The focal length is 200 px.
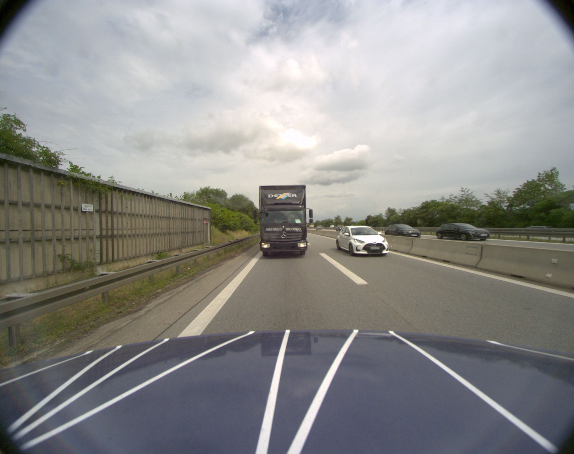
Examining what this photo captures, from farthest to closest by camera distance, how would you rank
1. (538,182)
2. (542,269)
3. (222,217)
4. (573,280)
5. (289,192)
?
(538,182) > (222,217) > (289,192) > (542,269) > (573,280)

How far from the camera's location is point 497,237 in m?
18.4

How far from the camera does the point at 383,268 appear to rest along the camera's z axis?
7.57 metres

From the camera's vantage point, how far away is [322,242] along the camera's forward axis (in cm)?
1904

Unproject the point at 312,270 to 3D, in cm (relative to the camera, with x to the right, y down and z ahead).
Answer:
(93, 153, 756)

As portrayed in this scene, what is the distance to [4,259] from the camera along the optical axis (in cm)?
395

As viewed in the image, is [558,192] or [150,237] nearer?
[150,237]

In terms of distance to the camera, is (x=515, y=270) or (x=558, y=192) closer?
(x=515, y=270)

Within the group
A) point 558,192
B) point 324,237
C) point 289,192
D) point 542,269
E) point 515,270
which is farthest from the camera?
point 558,192

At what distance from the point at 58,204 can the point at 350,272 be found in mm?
8292

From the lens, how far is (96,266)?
573cm

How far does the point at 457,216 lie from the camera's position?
56575 millimetres

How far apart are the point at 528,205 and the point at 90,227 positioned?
6395cm

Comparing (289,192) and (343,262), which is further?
(289,192)

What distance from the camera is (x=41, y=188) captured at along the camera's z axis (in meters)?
4.61

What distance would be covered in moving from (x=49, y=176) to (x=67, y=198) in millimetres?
642

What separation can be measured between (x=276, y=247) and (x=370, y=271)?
4192 millimetres

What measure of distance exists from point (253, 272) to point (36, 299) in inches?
205

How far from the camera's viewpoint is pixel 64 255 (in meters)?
5.08

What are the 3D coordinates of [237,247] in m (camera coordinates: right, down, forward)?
(-3.95, 1.39, 15.61)

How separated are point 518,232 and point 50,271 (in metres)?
26.0

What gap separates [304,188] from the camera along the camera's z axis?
11091 mm

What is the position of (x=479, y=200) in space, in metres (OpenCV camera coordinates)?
(51.69, -7.61, 54.50)
